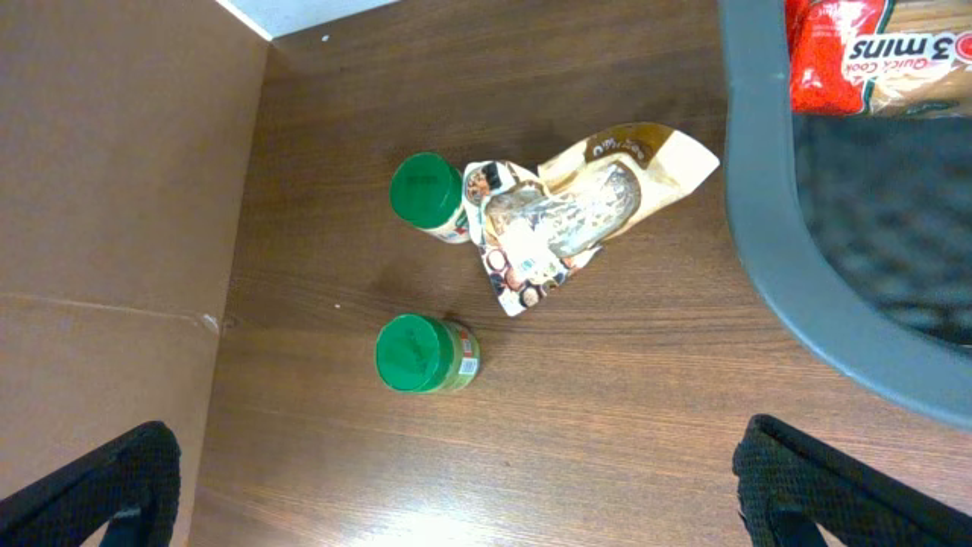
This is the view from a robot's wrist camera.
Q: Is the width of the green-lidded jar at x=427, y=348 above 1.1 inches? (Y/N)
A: Y
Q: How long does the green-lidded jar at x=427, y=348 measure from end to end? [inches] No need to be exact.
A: 4 inches
